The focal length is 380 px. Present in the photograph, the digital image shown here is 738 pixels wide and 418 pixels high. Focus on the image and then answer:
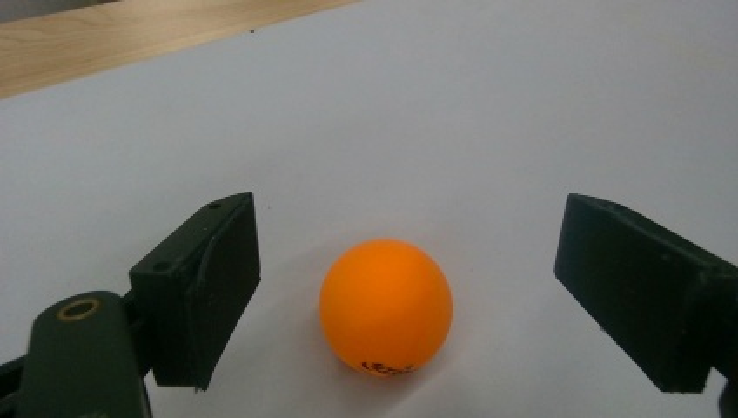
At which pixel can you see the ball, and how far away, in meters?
(387, 307), 0.102 meters

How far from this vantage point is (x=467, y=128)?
0.196 metres

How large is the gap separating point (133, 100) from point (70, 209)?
64 millimetres

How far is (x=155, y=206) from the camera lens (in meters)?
0.151

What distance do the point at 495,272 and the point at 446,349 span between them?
0.125 ft

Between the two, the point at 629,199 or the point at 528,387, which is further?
the point at 629,199

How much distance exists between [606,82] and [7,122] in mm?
316

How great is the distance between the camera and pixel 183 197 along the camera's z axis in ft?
0.506

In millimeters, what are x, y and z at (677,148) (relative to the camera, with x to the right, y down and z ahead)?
(169, -33, 205)

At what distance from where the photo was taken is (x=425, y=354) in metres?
0.106

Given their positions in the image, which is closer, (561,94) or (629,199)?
(629,199)

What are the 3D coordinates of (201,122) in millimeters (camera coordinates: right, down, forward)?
(-79, -41, 177)

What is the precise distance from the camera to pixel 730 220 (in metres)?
0.180

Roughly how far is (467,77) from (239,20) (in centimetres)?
16.4

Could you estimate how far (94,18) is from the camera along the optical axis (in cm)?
24.7

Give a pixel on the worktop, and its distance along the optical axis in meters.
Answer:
(486, 112), 0.204 meters

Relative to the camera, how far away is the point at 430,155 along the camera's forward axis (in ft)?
0.597

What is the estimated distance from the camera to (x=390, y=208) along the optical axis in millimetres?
162
